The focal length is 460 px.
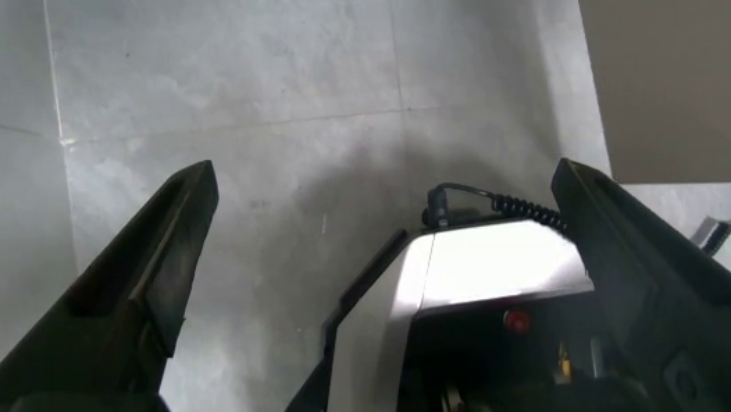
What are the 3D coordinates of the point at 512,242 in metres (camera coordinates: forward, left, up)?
(0.529, -0.169, -0.042)

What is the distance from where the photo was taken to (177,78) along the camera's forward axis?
697mm

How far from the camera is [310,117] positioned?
0.730 m

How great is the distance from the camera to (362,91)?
0.736m

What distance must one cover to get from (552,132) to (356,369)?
52.6 cm

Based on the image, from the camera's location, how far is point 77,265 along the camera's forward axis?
70.6cm

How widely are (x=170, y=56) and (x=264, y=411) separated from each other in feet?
1.977

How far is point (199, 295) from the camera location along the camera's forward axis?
2.428 feet

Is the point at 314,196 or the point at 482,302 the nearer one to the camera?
the point at 482,302

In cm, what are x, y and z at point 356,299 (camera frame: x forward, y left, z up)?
(53.6, 1.0, -11.0)

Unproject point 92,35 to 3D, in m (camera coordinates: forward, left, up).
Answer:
(0.675, 0.417, 0.260)

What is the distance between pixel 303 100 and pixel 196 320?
15.71 inches

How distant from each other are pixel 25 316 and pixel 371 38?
2.081ft

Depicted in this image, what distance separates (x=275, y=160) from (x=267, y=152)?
0.019 metres

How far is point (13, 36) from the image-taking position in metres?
0.575

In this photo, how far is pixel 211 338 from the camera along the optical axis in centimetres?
75.1

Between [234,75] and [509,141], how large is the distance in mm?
467

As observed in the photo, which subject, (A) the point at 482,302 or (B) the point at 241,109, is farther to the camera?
(B) the point at 241,109

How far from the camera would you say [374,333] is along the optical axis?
524 mm

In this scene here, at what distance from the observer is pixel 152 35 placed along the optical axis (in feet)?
2.251

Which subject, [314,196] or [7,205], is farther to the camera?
[314,196]
